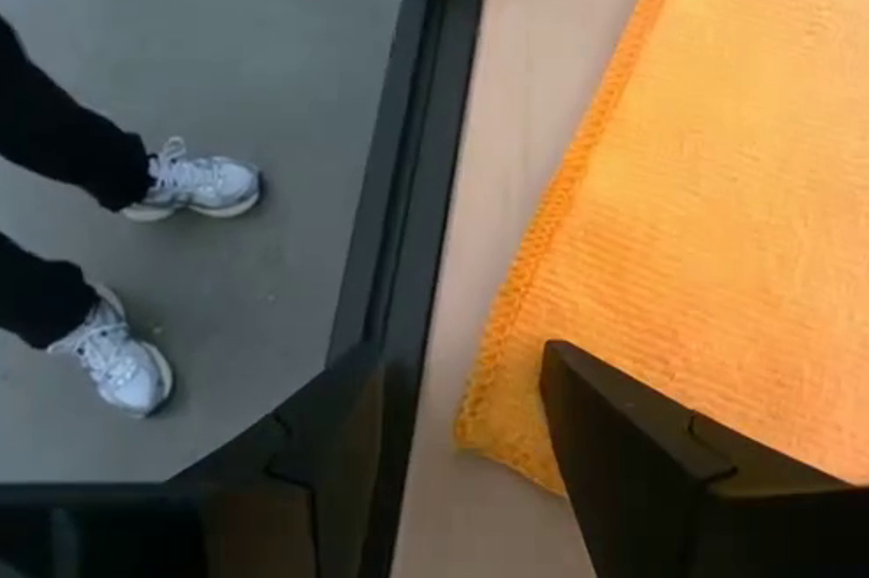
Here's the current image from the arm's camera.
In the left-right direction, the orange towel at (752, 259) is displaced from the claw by five centimetres right.
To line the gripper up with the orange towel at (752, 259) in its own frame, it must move two centimetres up.
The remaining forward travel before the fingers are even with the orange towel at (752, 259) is one centimetre.
